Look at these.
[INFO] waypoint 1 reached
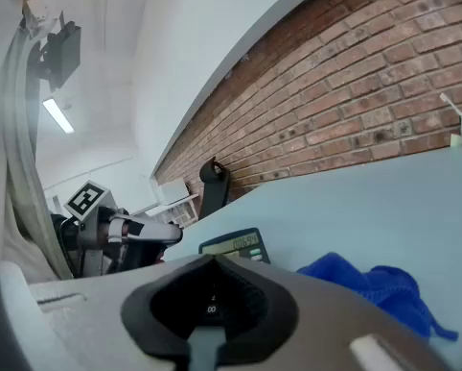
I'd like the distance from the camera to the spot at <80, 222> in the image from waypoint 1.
Approximately 132 mm.

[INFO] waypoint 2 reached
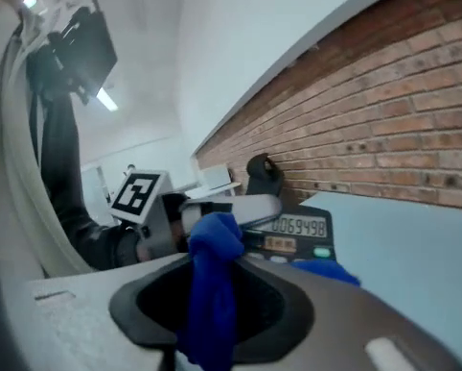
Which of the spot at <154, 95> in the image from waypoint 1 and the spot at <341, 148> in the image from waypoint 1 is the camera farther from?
Looks like the spot at <154, 95> in the image from waypoint 1.

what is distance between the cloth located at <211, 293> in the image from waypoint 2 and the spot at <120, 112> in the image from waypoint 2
Approximately 4478 mm.

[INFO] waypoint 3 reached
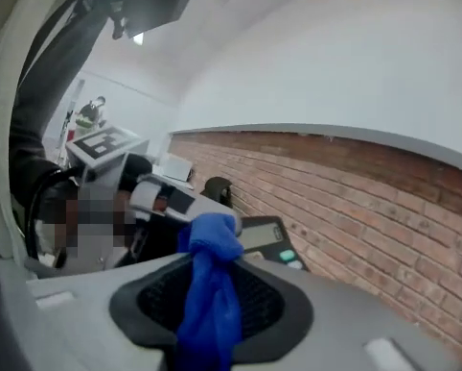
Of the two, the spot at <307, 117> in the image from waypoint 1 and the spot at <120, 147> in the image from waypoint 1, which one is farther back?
That's the spot at <120, 147> in the image from waypoint 1.

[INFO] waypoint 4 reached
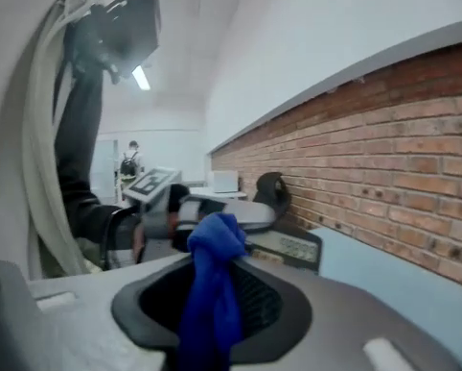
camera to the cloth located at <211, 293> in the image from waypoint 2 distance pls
The camera is 83 mm from the cloth located at <211, 293> in the image from waypoint 2.

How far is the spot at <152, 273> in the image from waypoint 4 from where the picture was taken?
About 66 mm from the camera.

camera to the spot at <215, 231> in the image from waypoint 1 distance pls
The depth is 457 mm.

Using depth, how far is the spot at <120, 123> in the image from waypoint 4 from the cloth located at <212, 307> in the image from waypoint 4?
I'd say 4152 mm.

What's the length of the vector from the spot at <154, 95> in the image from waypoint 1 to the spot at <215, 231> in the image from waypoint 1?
I get 1661 mm.

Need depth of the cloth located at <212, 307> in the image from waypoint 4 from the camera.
Close to 84 mm.

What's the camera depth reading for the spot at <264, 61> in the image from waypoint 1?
I'd estimate 577 mm.

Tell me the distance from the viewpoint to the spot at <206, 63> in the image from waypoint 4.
It's roughly 2173 mm from the lens.

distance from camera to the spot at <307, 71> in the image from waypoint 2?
That's 553 mm.

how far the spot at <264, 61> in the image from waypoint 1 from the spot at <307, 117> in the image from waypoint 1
About 344 mm apart.

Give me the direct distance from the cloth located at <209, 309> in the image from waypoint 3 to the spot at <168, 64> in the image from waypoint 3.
Roughly 4409 mm.

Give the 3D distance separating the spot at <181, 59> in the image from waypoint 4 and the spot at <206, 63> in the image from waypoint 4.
465 mm or so.

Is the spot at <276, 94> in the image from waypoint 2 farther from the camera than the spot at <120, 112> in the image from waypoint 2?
No.

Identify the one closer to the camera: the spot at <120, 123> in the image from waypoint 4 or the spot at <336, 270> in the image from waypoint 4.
The spot at <336, 270> in the image from waypoint 4, I think.

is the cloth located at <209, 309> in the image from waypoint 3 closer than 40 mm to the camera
No.

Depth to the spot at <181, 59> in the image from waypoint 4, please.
About 2014 mm.

